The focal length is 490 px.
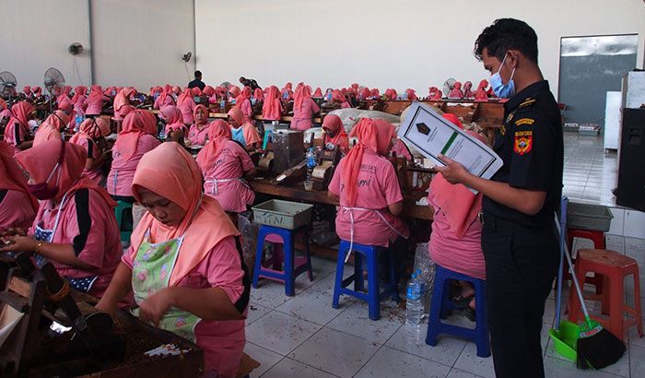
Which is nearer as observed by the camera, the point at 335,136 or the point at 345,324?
the point at 345,324

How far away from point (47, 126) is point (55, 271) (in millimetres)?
4443

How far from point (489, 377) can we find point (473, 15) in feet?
44.7

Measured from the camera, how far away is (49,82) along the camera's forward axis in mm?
12148

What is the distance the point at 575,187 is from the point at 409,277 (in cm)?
357

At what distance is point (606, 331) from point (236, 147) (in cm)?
285

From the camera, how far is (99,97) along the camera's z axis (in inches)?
392

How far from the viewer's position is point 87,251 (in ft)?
6.14

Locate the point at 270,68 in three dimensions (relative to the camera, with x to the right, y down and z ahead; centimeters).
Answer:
(-196, -454, 1852)

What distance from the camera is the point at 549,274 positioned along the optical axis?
1.65m

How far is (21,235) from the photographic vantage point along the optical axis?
6.64 ft

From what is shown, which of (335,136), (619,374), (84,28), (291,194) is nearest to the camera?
(619,374)

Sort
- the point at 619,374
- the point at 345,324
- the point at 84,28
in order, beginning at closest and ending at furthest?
the point at 619,374 < the point at 345,324 < the point at 84,28

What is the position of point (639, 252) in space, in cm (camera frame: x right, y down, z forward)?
(270, 54, 419)

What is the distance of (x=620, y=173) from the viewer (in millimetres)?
4695

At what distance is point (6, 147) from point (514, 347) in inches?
101

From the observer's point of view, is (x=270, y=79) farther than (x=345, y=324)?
Yes

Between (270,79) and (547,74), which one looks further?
(270,79)

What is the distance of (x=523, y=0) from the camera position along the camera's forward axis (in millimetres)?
13398

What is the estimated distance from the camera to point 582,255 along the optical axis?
2.85m

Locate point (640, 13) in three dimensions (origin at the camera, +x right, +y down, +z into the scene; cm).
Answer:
(782, -431, 1205)

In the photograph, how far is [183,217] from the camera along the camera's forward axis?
4.86ft

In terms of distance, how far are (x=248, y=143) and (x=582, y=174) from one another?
4.80m
